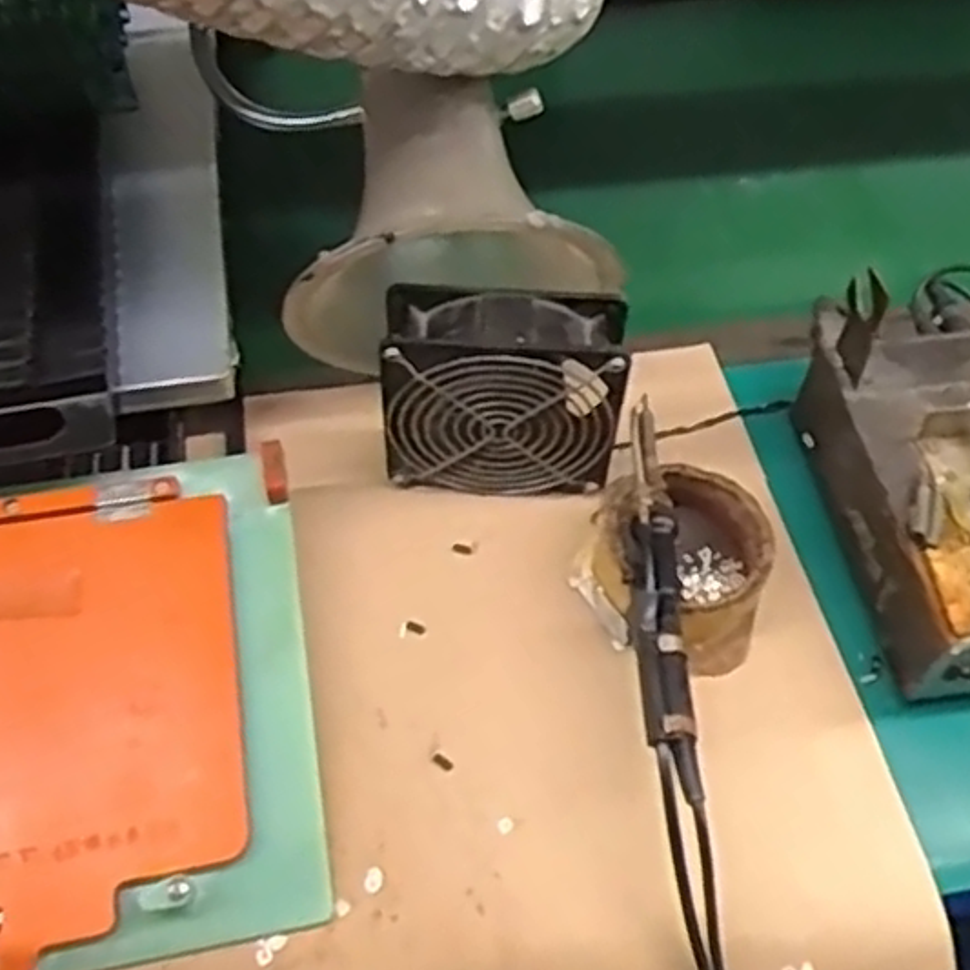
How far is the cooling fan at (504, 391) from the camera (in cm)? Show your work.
Opposite edges: (380, 388), (626, 388)
Actual size across the line of sight ≈ 12.7 cm
Apparent size = 626 − 380 = 246 px
Focal length ≈ 1050 px
Depth = focal length × actual size / apparent size = 1050 × 12.7 / 246 = 54.2 cm
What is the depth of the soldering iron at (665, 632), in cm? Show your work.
Opposite edges: (647, 403), (686, 802)
Actual size across the line of sight ≈ 18.8 cm
Apparent size = √((686 − 647)² + (802 − 403)²) = 401 px
Depth = focal length × actual size / apparent size = 1050 × 18.8 / 401 = 49.2 cm
